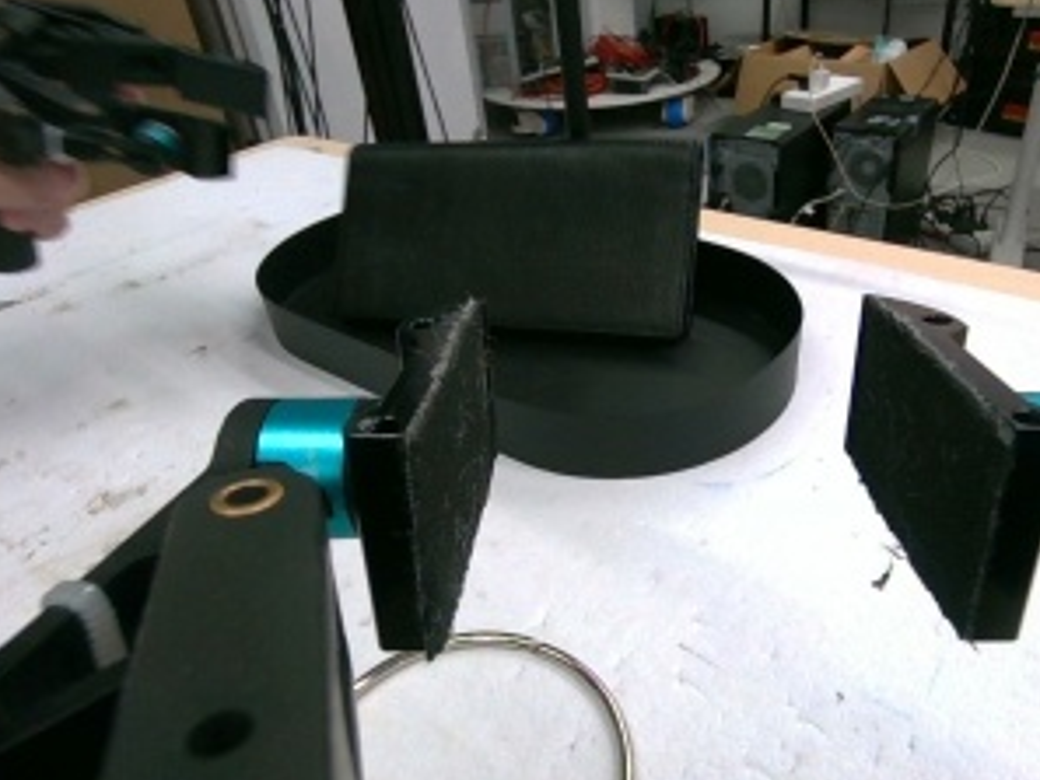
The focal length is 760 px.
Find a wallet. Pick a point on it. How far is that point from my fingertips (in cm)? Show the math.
Where the fingertips would meet: at (672, 442), depth ≈ 11.2 cm
Wallet: at (544, 229), depth ≈ 36.2 cm
Forward = object depth - fingertip depth = 36.2 - 11.2 = 25.0 cm
Right of the fingertips ≈ -4.1 cm
Down from the fingertips ≈ -8.7 cm
Total distance = sqrt(forward^2 + right^2 + down^2) = sqrt(25.0^2 + (-4.1)^2 + (-8.7)^2) = 26.8 cm
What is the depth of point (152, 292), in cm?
45.4
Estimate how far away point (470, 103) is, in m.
2.332
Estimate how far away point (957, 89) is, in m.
2.434
